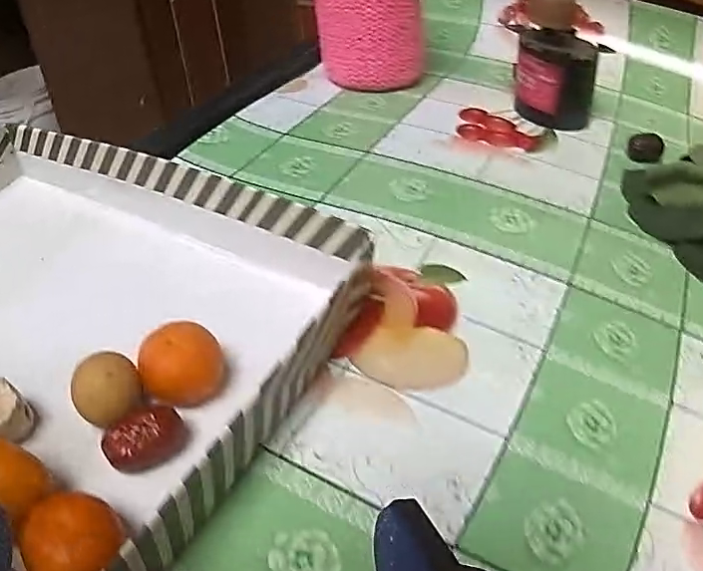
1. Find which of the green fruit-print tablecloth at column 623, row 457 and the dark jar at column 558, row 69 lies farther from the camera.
The dark jar
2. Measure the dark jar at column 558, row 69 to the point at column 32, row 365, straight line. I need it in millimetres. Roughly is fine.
352 millimetres
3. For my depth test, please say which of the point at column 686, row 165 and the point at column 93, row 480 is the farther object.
The point at column 686, row 165
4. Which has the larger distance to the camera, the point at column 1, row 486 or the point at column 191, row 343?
The point at column 191, row 343
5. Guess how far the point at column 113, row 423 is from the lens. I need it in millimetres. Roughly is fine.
195 millimetres
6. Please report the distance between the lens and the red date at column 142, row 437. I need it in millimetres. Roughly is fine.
189 millimetres
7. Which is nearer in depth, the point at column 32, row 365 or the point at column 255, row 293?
The point at column 32, row 365
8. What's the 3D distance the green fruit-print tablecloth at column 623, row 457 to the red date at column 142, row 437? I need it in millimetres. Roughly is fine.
172 millimetres
